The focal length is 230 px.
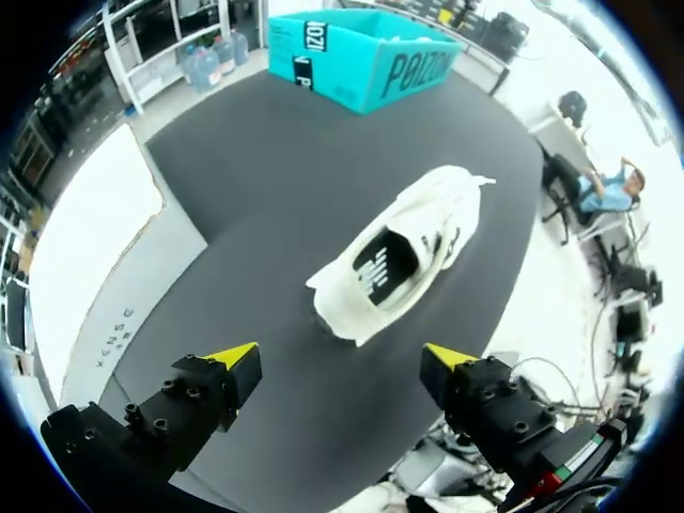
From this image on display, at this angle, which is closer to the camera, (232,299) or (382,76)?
(232,299)

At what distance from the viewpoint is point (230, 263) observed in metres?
0.245

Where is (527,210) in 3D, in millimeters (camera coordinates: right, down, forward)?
(397, -112, 355)

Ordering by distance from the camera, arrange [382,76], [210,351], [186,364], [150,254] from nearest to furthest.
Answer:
[186,364], [150,254], [210,351], [382,76]

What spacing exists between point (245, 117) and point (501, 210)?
0.498 metres

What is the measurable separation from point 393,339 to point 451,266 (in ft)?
0.418

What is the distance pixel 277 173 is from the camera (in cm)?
28.8

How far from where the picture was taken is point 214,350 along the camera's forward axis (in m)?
0.214

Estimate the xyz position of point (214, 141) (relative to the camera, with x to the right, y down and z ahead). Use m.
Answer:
(-0.215, -0.203, 0.295)

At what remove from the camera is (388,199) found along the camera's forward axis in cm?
29.8

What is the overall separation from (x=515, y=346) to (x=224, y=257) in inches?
62.62

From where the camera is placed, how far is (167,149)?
0.282 m

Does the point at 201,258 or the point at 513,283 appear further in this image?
the point at 513,283

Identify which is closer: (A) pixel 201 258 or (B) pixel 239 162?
(A) pixel 201 258

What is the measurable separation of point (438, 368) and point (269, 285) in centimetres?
20.2

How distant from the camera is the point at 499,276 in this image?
29.3 centimetres

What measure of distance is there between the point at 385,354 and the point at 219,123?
45.5cm

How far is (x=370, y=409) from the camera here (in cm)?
21.9

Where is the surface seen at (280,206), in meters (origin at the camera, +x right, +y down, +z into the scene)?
(-0.079, -0.071, 0.274)

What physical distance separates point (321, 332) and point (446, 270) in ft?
0.589

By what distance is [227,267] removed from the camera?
0.243 meters

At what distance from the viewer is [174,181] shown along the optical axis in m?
0.266

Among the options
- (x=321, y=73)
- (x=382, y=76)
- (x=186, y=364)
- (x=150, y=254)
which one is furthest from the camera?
(x=321, y=73)
